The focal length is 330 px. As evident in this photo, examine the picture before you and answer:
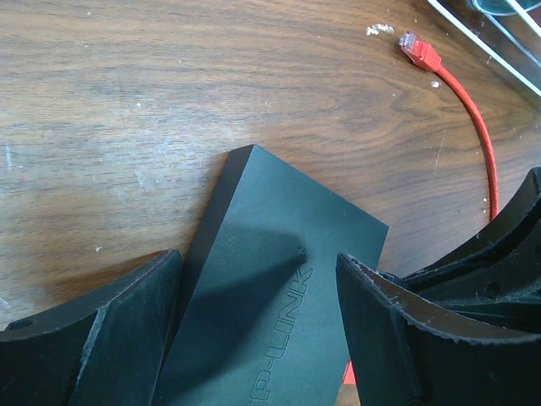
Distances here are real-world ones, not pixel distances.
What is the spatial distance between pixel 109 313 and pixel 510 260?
0.16 meters

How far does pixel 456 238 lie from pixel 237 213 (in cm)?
21.8

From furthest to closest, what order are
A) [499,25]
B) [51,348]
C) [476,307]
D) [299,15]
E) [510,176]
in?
1. [510,176]
2. [499,25]
3. [299,15]
4. [476,307]
5. [51,348]

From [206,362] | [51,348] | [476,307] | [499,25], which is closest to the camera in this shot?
[51,348]

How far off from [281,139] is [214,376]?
12.1 cm

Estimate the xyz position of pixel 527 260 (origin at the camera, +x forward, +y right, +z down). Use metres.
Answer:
(0.137, 0.105, 0.023)

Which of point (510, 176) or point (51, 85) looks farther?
point (510, 176)

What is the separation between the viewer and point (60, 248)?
128 mm

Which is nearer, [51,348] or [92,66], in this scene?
[51,348]

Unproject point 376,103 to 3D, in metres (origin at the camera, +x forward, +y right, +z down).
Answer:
(0.222, 0.068, -0.069)

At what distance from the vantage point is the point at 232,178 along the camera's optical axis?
148 millimetres

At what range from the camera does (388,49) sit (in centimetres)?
22.8

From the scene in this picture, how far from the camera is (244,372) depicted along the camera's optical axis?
14.4 cm

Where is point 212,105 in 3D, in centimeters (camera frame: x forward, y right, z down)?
(16.1, -3.1, -4.9)

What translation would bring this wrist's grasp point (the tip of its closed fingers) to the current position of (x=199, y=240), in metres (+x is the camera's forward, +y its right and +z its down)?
(0.001, -0.026, -0.009)

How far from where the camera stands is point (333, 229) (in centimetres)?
16.9

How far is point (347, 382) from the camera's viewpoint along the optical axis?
0.20m

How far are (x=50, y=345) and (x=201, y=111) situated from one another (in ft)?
0.39

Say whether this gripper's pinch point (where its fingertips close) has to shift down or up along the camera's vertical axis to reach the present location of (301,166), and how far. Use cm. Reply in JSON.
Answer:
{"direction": "up", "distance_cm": 4.7}

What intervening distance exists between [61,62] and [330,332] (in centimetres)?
17.1

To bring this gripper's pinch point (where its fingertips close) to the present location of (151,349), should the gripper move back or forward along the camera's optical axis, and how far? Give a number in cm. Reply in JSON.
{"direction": "back", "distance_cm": 3.5}

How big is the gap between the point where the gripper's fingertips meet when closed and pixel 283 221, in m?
0.02

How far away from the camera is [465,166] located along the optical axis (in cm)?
28.3

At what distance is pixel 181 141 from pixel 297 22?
0.10 m

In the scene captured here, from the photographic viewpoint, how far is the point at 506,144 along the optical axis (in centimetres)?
32.3

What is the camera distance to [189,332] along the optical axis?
0.431ft
